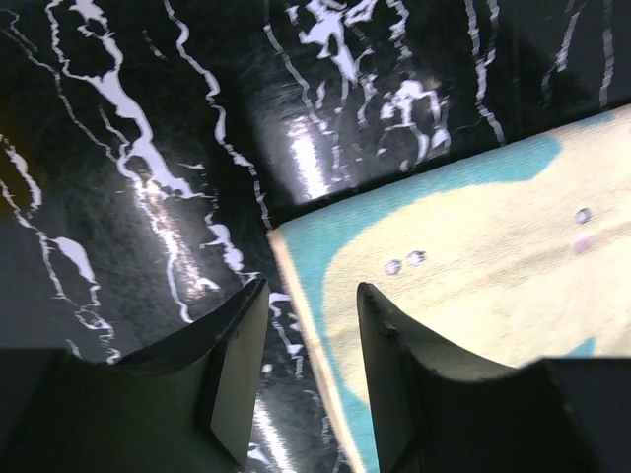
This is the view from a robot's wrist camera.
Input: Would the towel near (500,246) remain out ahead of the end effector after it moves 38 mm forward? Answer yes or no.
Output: yes
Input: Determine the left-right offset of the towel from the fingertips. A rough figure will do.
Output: right: 113 mm
